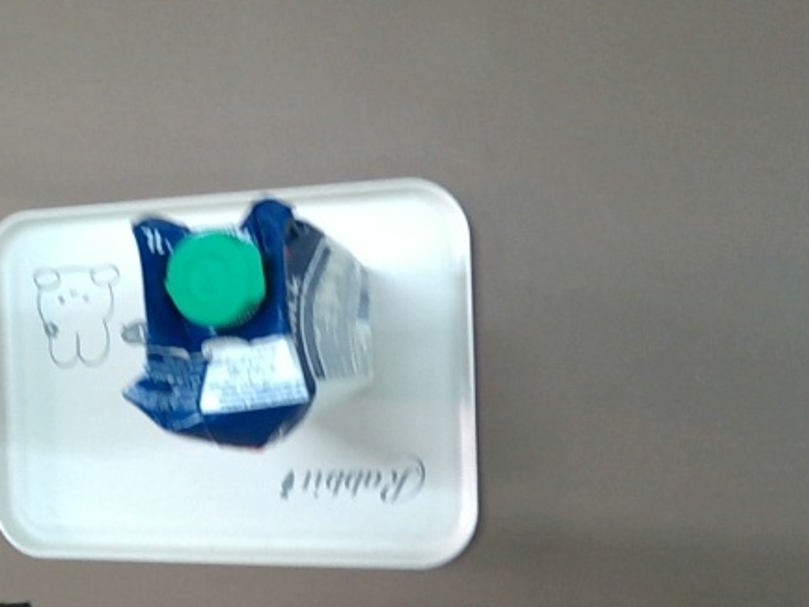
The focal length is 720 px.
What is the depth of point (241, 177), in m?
0.44
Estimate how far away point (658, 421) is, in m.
0.40
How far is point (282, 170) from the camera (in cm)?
43.9
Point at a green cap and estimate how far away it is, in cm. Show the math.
Pixel: (215, 285)
Endpoints: (166, 280), (263, 280)
Span in the image = 263 - 166 = 97 px
Actual span ≈ 3.3 cm
Distance = focal length * actual span / span in the image = 720 * 3.3 / 97 = 24.5 cm
